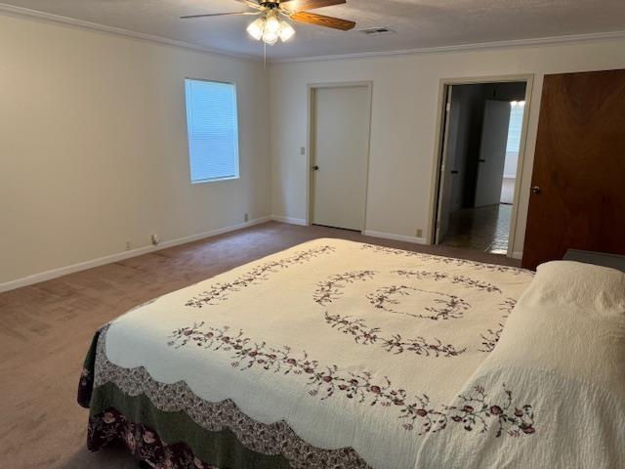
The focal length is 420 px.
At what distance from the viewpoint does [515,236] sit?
476 cm

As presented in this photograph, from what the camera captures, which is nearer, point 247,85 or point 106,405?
point 106,405

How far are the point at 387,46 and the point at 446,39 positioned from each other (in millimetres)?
693

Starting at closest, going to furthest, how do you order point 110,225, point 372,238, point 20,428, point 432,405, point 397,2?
point 432,405
point 20,428
point 397,2
point 110,225
point 372,238

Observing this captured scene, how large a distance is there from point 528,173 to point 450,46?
163 cm

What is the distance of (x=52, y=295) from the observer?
360 centimetres

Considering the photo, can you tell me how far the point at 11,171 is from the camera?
359 cm

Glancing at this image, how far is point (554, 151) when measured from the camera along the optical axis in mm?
3781

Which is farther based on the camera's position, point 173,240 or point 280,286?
point 173,240

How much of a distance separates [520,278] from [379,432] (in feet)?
4.55

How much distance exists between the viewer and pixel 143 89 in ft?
14.8

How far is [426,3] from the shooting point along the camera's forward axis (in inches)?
121

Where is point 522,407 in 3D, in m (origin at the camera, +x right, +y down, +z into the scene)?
(0.55, 0.45, 1.10)

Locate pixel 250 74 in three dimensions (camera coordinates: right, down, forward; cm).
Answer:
(-85, -220, 582)

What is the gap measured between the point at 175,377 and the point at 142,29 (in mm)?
3785

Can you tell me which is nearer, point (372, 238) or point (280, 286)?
point (280, 286)

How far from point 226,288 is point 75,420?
102 centimetres

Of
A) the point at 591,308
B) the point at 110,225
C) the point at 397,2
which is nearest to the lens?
the point at 591,308

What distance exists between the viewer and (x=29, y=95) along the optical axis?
362cm

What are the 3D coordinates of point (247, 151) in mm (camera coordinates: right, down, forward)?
(-920, -1169, 5988)

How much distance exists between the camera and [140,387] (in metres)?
1.62

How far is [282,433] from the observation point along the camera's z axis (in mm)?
1291

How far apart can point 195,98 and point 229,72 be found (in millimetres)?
646
